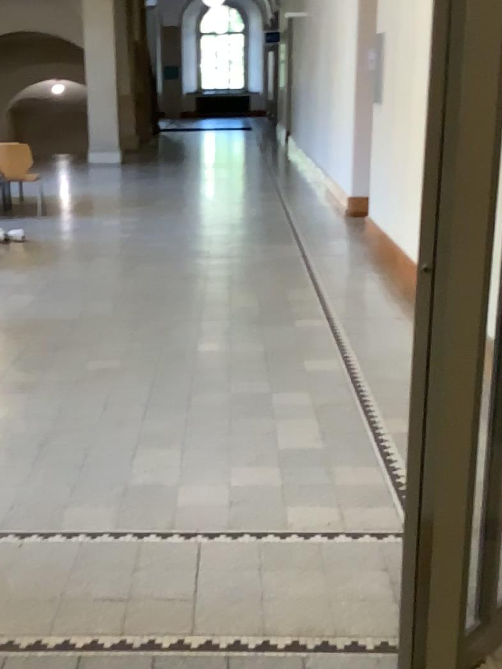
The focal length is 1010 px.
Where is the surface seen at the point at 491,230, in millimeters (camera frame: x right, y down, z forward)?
(475, -203, 2038)

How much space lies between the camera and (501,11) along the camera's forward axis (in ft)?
6.46

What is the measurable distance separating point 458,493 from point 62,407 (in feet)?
9.18

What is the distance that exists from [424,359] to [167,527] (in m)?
1.59

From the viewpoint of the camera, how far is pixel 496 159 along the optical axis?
1.99 metres

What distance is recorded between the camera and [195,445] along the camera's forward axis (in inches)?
167

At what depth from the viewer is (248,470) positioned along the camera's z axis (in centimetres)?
398

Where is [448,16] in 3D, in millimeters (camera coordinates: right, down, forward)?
(379, -611, 2005)

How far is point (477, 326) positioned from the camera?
2105 mm

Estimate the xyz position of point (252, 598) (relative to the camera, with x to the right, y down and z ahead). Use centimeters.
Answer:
(1, 79, 299)

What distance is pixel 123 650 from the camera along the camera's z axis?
2688 millimetres

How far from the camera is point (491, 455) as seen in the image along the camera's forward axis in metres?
2.24

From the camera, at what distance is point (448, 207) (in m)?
2.06

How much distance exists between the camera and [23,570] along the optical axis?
3151 millimetres
